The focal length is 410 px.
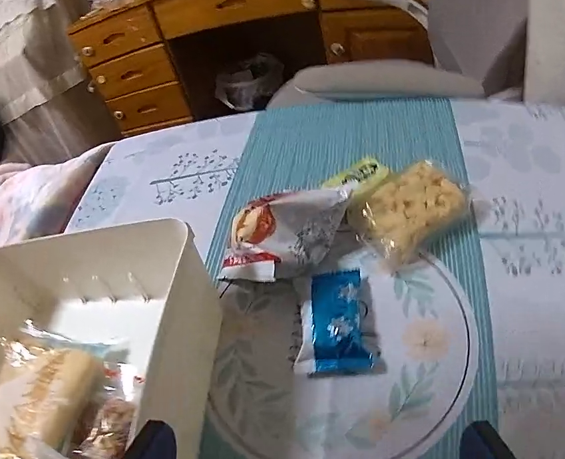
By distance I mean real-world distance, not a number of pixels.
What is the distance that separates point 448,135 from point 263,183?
19.9cm

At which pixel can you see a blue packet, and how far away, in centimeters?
[340, 330], 25.5 centimeters

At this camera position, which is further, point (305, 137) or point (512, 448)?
point (305, 137)

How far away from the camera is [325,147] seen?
0.42 meters

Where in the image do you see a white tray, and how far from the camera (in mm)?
(177, 320), 228 mm

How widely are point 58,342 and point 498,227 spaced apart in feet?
1.27

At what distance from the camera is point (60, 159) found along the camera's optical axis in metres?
1.45

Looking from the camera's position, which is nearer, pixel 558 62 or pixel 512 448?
pixel 512 448

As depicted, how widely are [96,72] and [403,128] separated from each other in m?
1.27

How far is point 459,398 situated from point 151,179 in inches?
15.41

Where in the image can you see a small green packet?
(360, 173)

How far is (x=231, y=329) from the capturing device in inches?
11.79

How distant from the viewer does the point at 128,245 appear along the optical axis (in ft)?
0.95

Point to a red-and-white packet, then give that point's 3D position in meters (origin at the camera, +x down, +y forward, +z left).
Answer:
(290, 234), at (0.003, 0.283, -0.005)

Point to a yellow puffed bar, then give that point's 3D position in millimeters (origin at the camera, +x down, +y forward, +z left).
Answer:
(413, 214), at (-14, 301, -99)

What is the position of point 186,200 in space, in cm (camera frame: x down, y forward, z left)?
(-3.2, 41.6, 9.9)

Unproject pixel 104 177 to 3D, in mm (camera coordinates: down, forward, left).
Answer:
(-75, 496, 231)

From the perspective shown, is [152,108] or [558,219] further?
[152,108]

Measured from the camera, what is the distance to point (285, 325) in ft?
0.96

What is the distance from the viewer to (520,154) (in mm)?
363

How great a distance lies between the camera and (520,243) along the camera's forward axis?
29.5 centimetres

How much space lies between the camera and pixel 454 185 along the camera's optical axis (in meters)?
0.32
